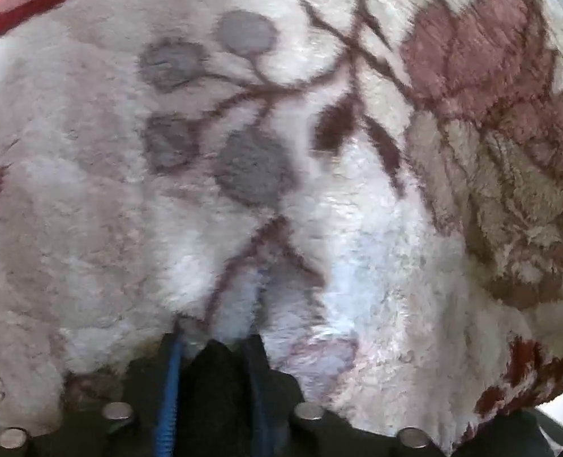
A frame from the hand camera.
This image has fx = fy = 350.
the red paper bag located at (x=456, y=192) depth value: not visible
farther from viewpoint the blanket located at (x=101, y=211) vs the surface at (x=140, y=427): the blanket located at (x=101, y=211)
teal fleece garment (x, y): not visible
